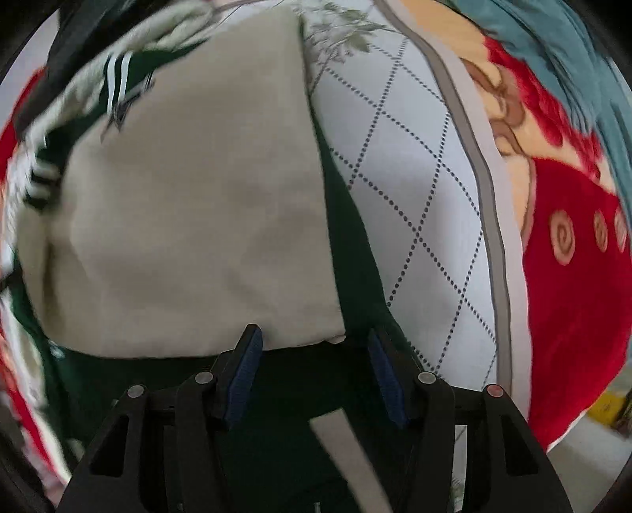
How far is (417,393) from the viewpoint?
6.9 cm

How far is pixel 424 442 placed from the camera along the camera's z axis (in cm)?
4.7

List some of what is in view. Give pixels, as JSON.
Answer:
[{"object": "green strip", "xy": [355, 276]}, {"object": "teal cloth", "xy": [553, 47]}, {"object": "cream panel", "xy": [189, 221]}, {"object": "white quilt", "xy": [414, 197]}, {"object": "red floral blanket", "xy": [572, 315]}]

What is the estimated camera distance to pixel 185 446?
1.70 inches

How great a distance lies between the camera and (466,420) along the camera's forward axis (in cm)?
6.0
